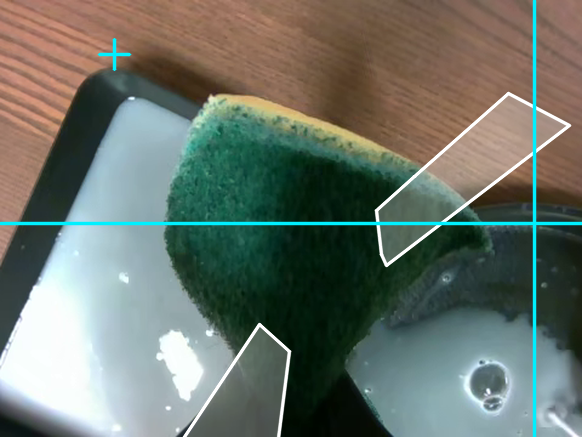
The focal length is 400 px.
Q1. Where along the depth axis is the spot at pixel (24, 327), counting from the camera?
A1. The spot at pixel (24, 327) is at a depth of 28.4 cm.

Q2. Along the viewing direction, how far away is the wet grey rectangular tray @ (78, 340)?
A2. The photo places the wet grey rectangular tray @ (78, 340) at a depth of 28.6 cm.

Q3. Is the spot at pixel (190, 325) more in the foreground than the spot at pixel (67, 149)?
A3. No

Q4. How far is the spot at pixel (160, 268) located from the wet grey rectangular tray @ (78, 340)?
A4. The segment joining the spot at pixel (160, 268) and the wet grey rectangular tray @ (78, 340) has a length of 8.1 cm.

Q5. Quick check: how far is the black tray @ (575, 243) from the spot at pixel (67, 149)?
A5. The distance from the black tray @ (575, 243) to the spot at pixel (67, 149) is 35.9 cm.

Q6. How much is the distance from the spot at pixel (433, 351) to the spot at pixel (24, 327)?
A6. Measured in 3D, the distance from the spot at pixel (433, 351) to the spot at pixel (24, 327) is 30.2 cm.

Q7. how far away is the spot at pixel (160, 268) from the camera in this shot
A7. The depth of the spot at pixel (160, 268) is 28.5 cm.

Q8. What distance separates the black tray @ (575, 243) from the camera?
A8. The distance between the lens and the black tray @ (575, 243) is 28.8 cm.

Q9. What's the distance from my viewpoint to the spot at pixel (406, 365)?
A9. The z-distance from the camera to the spot at pixel (406, 365) is 29.3 cm.

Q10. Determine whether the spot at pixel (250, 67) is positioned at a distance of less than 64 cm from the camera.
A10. Yes

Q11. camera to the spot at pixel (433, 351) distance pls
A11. From the lens, the spot at pixel (433, 351) is about 29.4 cm away.

